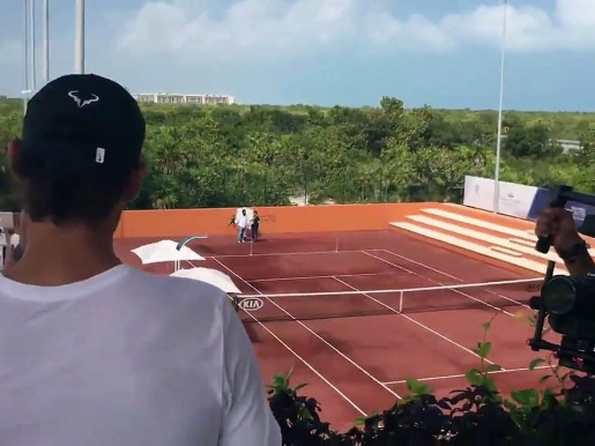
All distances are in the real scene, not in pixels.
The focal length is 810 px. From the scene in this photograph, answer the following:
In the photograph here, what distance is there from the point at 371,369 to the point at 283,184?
63.9 feet

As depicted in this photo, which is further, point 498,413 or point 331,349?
point 331,349

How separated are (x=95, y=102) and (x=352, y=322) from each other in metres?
14.1

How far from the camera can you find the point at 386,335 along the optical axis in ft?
47.4

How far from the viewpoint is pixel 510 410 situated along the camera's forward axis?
9.64ft

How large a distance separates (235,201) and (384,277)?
11717 mm

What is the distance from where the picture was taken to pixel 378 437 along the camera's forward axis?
2706mm

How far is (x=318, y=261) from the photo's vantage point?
22.4 metres

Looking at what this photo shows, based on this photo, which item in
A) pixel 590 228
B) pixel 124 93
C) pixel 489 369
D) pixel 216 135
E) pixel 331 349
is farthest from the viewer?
pixel 216 135

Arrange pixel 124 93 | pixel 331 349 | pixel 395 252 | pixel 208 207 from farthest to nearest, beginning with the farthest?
pixel 208 207 → pixel 395 252 → pixel 331 349 → pixel 124 93

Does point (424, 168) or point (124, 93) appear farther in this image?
point (424, 168)

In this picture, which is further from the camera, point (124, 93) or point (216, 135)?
point (216, 135)

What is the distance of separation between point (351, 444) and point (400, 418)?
0.18m

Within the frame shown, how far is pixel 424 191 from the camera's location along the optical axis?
33182 millimetres

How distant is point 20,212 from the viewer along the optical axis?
1426 mm

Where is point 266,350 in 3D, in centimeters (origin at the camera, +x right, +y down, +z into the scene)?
(-51, 208, 1322)

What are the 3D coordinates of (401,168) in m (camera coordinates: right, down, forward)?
(4.22, -2.23, 32.98)

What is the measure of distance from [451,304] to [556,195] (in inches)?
583

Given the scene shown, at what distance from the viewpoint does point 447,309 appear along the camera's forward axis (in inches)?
655

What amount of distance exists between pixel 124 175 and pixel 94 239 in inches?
4.5

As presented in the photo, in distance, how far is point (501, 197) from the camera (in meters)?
28.1

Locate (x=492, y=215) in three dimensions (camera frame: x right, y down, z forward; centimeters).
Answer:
(652, -25, 2720)

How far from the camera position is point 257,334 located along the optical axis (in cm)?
1424
